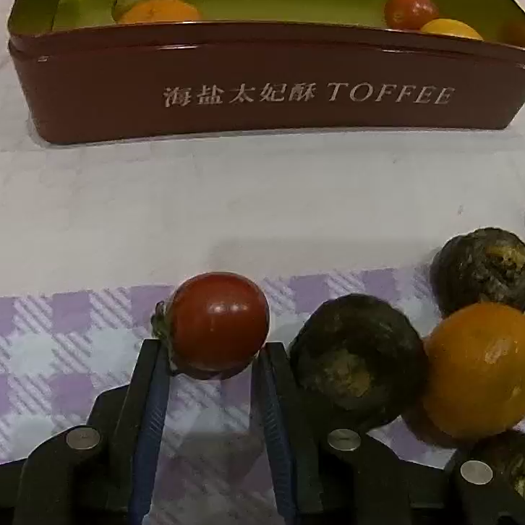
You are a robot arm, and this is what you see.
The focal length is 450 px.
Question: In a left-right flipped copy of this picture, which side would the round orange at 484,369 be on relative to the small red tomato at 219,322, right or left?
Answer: left

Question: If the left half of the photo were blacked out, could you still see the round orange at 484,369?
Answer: yes

